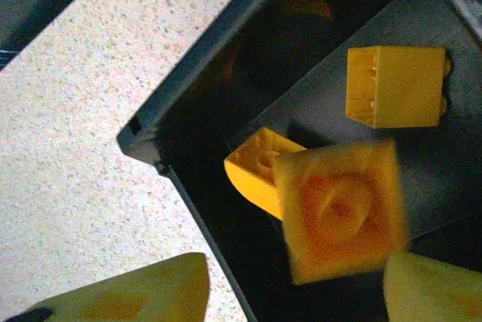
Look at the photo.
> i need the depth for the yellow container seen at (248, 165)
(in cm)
16.7
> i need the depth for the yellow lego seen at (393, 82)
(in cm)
14.1
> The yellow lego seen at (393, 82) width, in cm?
3.8
